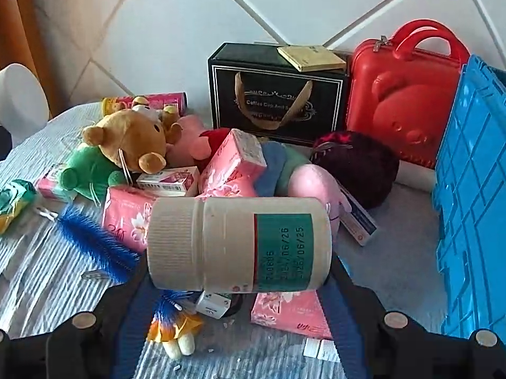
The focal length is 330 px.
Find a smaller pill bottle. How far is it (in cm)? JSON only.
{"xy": [214, 244], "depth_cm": 9.9}
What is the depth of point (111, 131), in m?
0.507
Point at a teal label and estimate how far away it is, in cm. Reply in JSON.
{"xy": [283, 237], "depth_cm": 9.9}
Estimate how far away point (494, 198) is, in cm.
25.7
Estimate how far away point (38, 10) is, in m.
0.760
